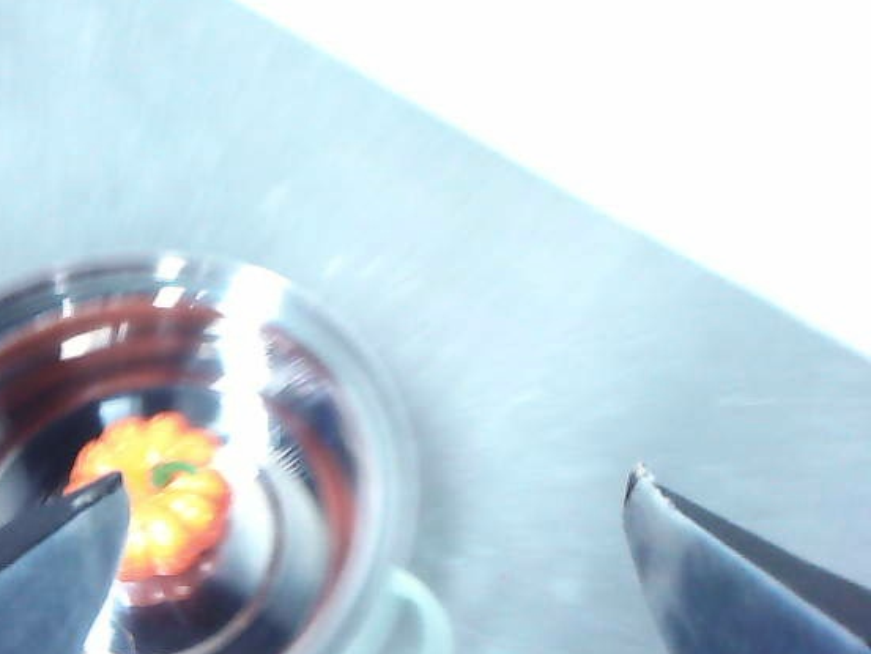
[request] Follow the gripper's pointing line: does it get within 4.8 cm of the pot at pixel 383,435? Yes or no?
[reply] no
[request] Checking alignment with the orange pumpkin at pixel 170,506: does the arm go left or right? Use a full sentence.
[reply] Relative to my fingers, the orange pumpkin at pixel 170,506 is on my left.
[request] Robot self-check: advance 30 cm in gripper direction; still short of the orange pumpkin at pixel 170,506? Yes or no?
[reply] no
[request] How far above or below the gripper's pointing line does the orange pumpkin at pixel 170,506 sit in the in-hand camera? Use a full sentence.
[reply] The gripper's vertical error to the orange pumpkin at pixel 170,506, expressed in its own frame, is 11.4 cm down.
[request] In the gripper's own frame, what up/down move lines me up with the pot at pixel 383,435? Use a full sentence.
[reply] The gripper's vertical error to the pot at pixel 383,435, expressed in its own frame, is 8.6 cm down.
